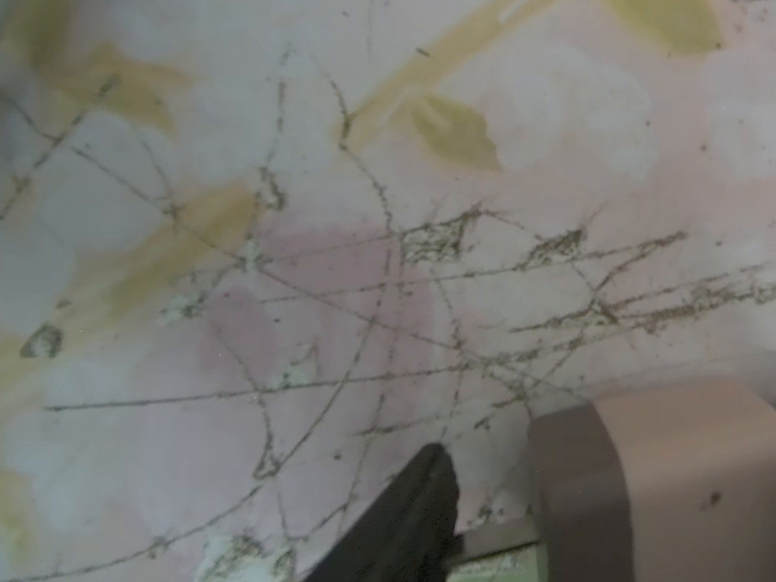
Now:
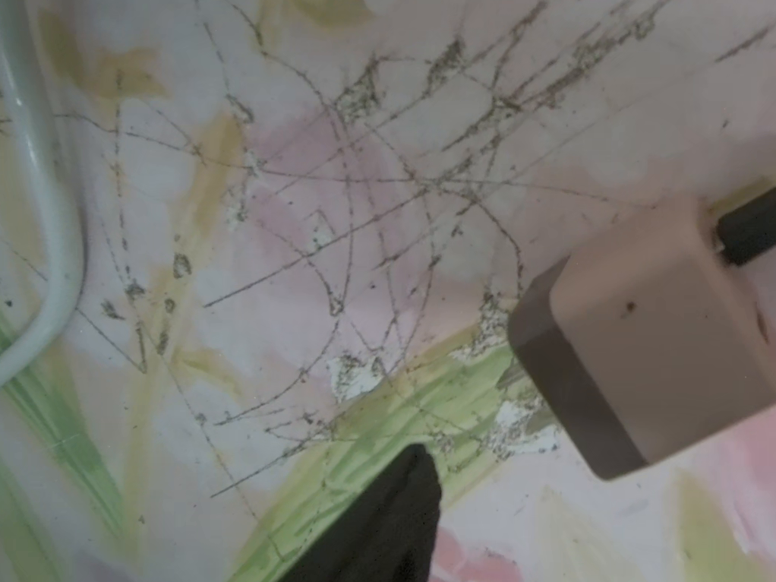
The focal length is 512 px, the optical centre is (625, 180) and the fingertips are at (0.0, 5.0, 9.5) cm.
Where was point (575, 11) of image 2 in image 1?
[709, 254]
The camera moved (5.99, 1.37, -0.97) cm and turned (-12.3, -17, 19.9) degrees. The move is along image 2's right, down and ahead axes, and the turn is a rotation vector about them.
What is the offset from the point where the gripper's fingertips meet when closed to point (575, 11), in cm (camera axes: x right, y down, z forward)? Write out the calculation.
In image 1: (709, 254)
Lens distortion: small
Corrected for the turn = (709, 254) rotated by (12.3, 17, -19.9) degrees = (879, 82)
Parallax in x = 879 - 575 = 304 px
Pixels from centre = 879 - 625 = 254 px
Depth = (focal length · move right - pixels from centre · move ahead) / parallax = (512 · 5.99 - 254 · (-0.97)) / 304 = (3066.88 - (-246.38)) / 304 = 3313.26 / 304 = 10.9 cm
Right of the camera ≈ -1.1 cm
Down from the camera ≈ -3.4 cm
Offset = (right, down, depth) - fingertips = (-1.1, -3.4, 10.9) - (0.0, 5.0, 9.5) = (-1.1, -8.4, 1.4) cm
Would closing now pinch that exact spot? no
